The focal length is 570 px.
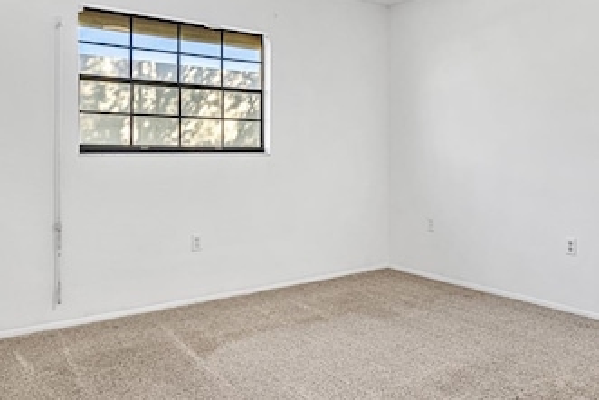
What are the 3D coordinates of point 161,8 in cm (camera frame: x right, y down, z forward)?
(-97, -139, 422)

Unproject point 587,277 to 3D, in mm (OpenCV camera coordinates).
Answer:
(1962, 536, 3714)

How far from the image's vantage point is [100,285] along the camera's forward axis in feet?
13.6

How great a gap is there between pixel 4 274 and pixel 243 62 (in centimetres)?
220

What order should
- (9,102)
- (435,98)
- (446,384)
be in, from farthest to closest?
(435,98)
(9,102)
(446,384)

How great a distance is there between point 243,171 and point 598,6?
2.89 m

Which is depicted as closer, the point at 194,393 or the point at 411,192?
the point at 194,393

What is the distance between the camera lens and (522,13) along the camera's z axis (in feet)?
13.3

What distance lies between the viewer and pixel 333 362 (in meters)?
3.15

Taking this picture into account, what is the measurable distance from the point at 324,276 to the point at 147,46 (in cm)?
238

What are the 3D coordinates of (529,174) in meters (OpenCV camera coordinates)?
(1.72, -0.19, 4.09)

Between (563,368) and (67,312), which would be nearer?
(563,368)

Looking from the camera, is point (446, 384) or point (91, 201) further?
point (91, 201)

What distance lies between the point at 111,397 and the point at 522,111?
3.20m

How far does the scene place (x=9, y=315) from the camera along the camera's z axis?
3.87 metres

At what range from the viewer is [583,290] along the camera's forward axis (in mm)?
3745

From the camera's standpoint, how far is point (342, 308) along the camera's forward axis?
4198mm

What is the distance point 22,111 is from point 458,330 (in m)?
3.02

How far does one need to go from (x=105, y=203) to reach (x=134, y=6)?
1377 mm

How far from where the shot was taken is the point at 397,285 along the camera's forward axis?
4.84 meters

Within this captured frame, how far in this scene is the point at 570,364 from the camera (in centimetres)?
291

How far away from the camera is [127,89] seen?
4.23m

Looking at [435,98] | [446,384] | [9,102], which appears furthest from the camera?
[435,98]
